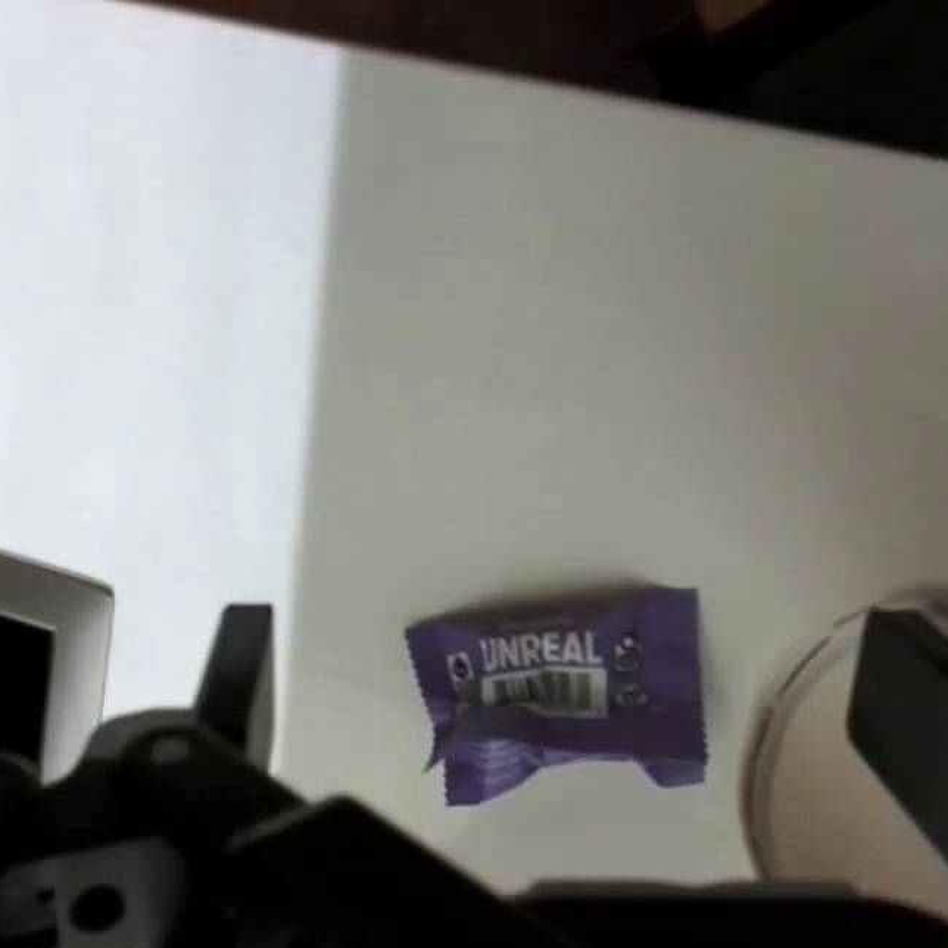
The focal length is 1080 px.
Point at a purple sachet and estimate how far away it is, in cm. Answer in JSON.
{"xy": [563, 682], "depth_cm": 26.5}
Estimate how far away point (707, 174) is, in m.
0.236
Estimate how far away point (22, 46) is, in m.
0.268
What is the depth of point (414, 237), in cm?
25.6
